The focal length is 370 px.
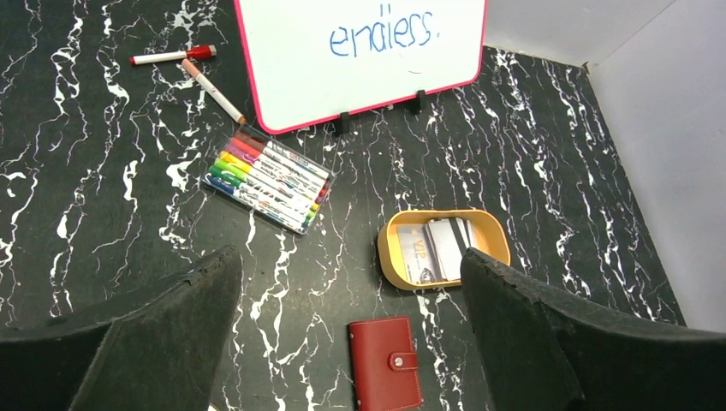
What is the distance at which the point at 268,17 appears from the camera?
43.2 centimetres

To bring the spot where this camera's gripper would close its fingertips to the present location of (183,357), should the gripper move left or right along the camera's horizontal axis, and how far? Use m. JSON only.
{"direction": "left", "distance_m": 0.044}

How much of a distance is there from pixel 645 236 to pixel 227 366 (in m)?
0.775

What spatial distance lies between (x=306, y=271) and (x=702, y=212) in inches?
28.81

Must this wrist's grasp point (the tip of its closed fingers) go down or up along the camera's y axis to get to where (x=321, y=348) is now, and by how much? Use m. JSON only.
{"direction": "down", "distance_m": 0.147}

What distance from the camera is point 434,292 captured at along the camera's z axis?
514 millimetres

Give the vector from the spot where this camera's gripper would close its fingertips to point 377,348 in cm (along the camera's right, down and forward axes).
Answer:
(2.8, 14.8, 28.8)

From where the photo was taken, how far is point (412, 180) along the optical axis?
0.573 m

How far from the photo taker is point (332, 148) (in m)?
0.547

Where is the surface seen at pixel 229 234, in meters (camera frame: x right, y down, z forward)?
(-0.154, 0.030, 0.451)

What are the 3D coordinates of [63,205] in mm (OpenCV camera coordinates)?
(-323, -5, 403)

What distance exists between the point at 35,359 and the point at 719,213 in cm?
91.1

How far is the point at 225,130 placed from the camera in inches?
19.71

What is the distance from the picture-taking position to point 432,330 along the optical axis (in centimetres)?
49.2

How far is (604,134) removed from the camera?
79.2 cm

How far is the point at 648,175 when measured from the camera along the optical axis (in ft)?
2.498

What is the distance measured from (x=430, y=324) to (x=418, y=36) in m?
0.421

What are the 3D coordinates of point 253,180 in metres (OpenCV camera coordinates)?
(-0.131, -0.037, 0.474)

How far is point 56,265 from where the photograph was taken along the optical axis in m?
0.380

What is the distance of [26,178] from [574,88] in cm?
97.4

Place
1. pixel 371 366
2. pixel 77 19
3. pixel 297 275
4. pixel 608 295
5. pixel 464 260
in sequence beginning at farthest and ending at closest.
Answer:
pixel 608 295 → pixel 77 19 → pixel 297 275 → pixel 371 366 → pixel 464 260

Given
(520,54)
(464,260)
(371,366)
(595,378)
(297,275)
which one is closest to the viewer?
(595,378)

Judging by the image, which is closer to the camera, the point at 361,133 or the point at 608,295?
the point at 361,133

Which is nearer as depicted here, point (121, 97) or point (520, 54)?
point (121, 97)

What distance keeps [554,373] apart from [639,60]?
978 mm

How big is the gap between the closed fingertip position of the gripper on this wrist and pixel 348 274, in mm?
340
